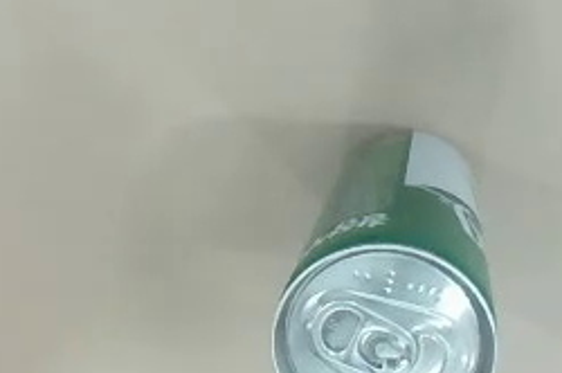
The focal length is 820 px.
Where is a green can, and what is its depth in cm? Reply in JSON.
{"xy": [383, 347], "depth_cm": 17.7}
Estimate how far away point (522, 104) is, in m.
0.285
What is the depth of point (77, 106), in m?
0.304
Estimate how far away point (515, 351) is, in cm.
32.0
